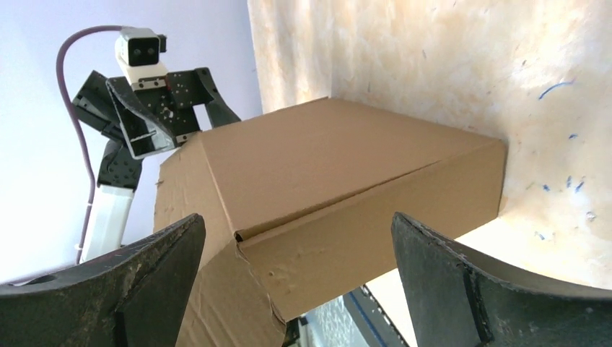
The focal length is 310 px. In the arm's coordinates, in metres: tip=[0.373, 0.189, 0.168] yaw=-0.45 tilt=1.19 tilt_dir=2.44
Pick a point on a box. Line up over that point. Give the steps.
Box: at (298, 177)
Where the gripper would land: (519, 154)
Error right in the picture ≈ -0.045 m
Error up in the picture ≈ -0.013 m
Picture right, in the arm's axes = (cos(yaw), sin(yaw)) = (cos(-0.45), sin(-0.45)) = (0.900, -0.435)
Picture up, in the arm's axes = (-sin(yaw), cos(yaw)) = (0.435, 0.900)
Move = error right · picture right + error up · picture up = -0.045 · (0.900, -0.435) + (-0.013) · (0.435, 0.900) = (-0.046, 0.008) m
New position = tip + move = (0.373, 0.189) + (-0.046, 0.008) = (0.327, 0.197) m
Distance to move = √((-0.046)² + 0.008²) = 0.047 m
Already lined up (within 0.02 m)? 0.047 ≥ 0.02, so no
